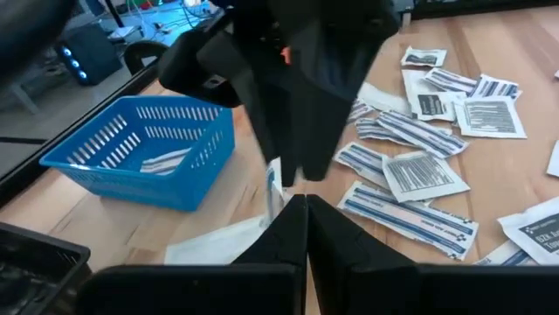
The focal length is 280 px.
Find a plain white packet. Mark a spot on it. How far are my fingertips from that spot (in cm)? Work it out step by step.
Where the fingertips would meet: pixel (307, 209), depth ~ 11.0 cm
Plain white packet: pixel (422, 178), depth ~ 22.6 cm
Forward = object depth - fingertip depth = 22.6 - 11.0 = 11.6 cm
Right of the fingertips ~ 10.3 cm
Down from the fingertips ~ -0.4 cm
Straight-line distance = sqrt(forward**2 + right**2 + down**2) = sqrt(11.6**2 + 10.3**2 + (-0.4)**2) = 15.5 cm
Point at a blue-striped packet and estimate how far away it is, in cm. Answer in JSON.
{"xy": [438, 227], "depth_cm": 19.4}
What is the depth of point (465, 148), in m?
0.243
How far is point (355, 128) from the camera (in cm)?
29.3
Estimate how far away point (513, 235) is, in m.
0.177
